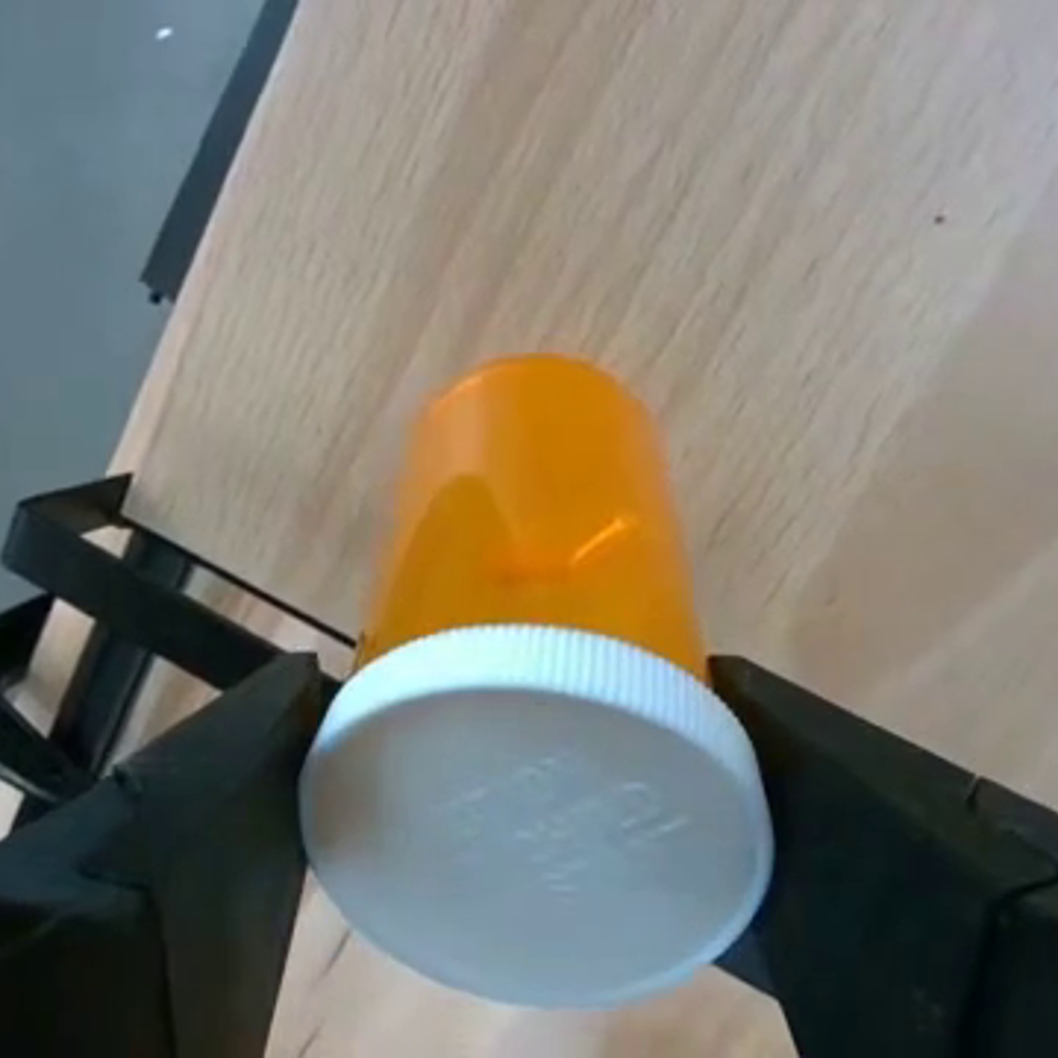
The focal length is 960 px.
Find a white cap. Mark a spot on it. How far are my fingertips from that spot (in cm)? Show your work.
Where the fingertips would meet: at (529, 703), depth ≈ 11.0 cm
White cap: at (536, 806), depth ≈ 8.4 cm
Ahead = object depth - fingertip depth = 8.4 - 11.0 = -2.6 cm
Right of the fingertips ≈ -0.2 cm
Down from the fingertips ≈ 0.5 cm
Total distance = √(ahead² + right² + down²) = √((-2.6)² + (-0.2)² + 0.5²) = 2.7 cm
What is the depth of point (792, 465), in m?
0.151
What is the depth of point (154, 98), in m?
1.198
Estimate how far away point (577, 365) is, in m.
0.139
